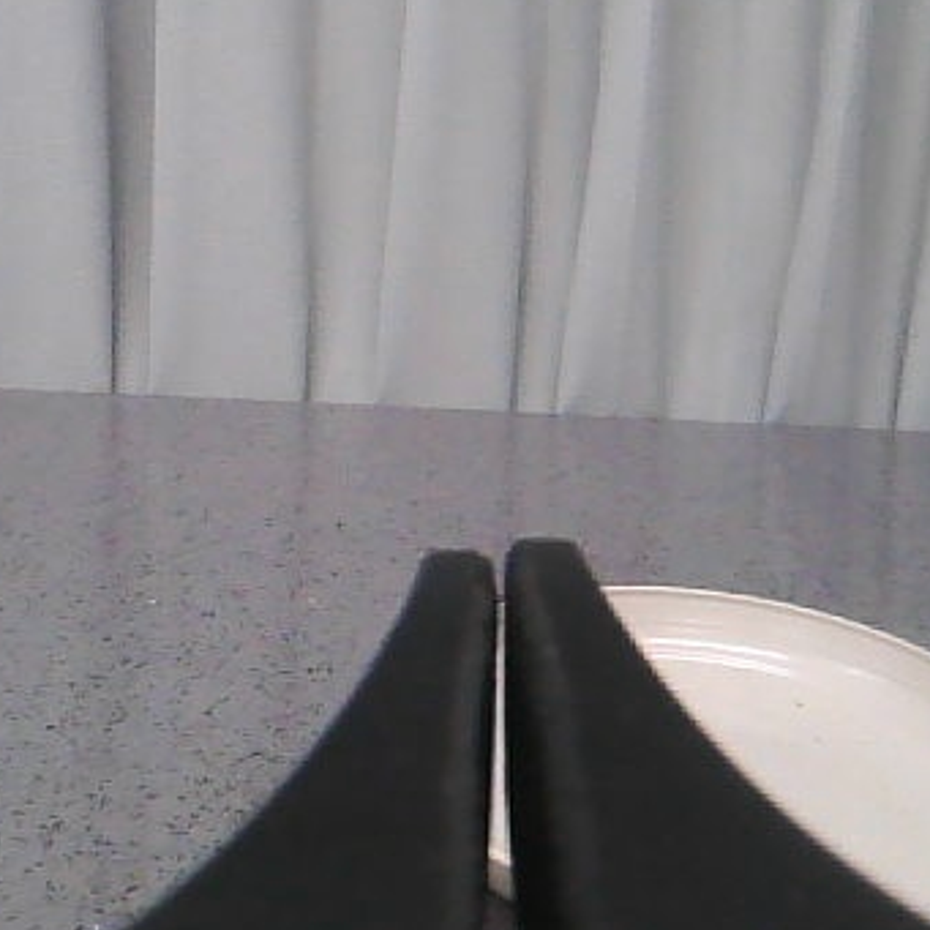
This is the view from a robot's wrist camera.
Operator: With the camera held level facing south, which way from centre lies the pale plate at (882,748), west or east?
Robot: west
Operator: To move the pale plate at (882,748) to the centre of the picture, should it be slid left or right?
Robot: left
